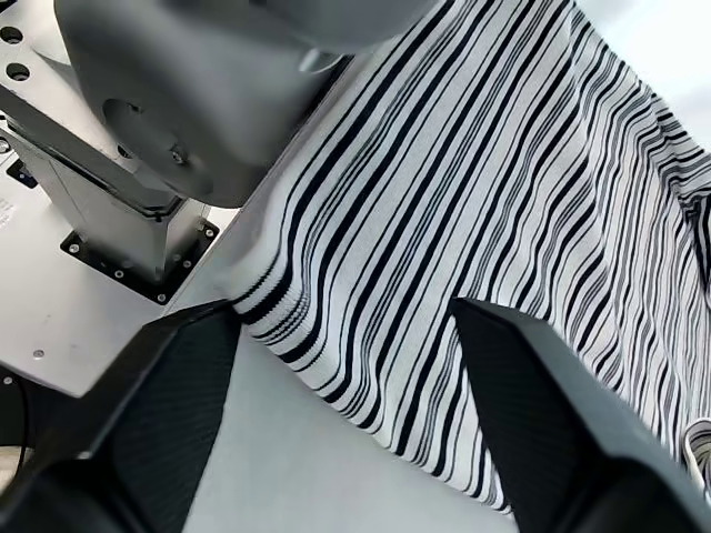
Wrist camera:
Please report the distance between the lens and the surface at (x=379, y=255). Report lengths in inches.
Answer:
About 5 in from the camera.
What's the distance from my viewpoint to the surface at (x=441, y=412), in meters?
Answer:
That's 0.16 m.
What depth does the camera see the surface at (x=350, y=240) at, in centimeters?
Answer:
13 cm or so.
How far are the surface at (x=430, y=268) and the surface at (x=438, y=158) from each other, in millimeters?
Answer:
Looks like 50 mm.
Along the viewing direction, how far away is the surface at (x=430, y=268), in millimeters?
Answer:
Around 153 mm.
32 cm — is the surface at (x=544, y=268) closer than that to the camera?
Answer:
yes
